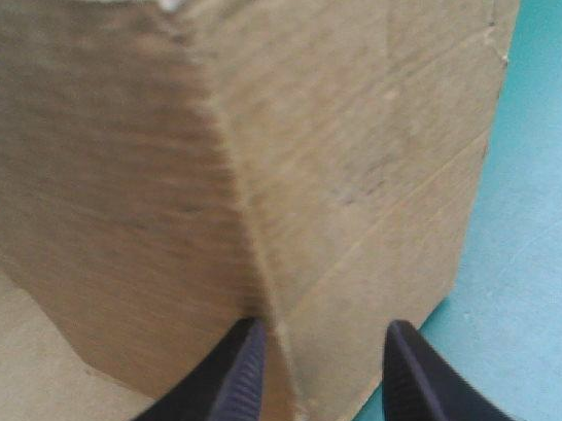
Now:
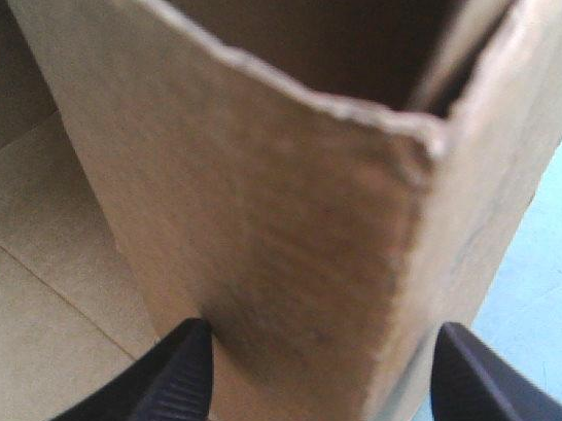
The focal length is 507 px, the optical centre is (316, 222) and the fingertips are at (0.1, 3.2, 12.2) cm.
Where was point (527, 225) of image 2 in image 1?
[548, 153]
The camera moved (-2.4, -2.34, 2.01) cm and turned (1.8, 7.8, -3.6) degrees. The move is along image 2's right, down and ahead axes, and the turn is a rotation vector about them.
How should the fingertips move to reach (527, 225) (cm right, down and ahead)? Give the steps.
Same point in image 1: (548, 153)
Lens distortion: small
With the camera's turn undone = (548, 153) rotated by (-1.8, -7.8, 3.6) degrees = (472, 184)
Shift in x = 472 - 527 = -55 px
Pixels from centre = 472 - 316 = 156 px
Depth = (focal length × move right - pixels from centre × move ahead) / shift = (507 × (-2.4) - 156 × 2.01) / (-55) = (-1216.8 - 313.56) / (-55) = -1530.36 / (-55) = 27.8 cm
Right of the camera ≈ 11.4 cm
Down from the camera ≈ 0.2 cm
From the fingertips = (right, down, depth) - fingertips = (11.4, 0.2, 27.8) - (0.1, 3.2, 12.2) = (11.3, -3.0, 15.6) cm
Would closing now pinch that exact spot? no
